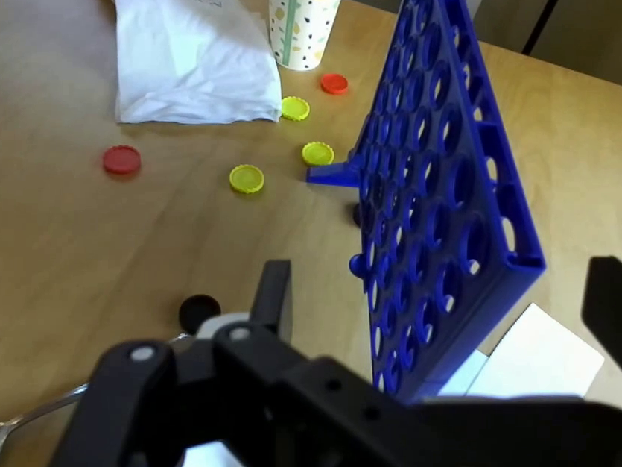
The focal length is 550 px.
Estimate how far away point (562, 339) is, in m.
0.474
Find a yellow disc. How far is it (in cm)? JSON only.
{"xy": [244, 174], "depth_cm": 52.0}
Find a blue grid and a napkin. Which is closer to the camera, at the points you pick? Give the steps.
Blue grid: pixel (446, 265), depth ≈ 25.4 cm
Napkin: pixel (198, 75), depth ≈ 58.8 cm
Depths: 25.4 < 58.8
Closer: blue grid
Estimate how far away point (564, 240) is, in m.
0.550
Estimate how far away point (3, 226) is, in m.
0.440
